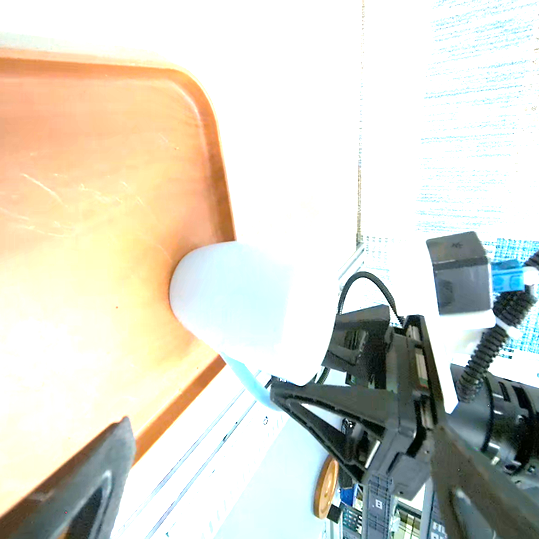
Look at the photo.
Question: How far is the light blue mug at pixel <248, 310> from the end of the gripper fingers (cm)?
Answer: 9.3

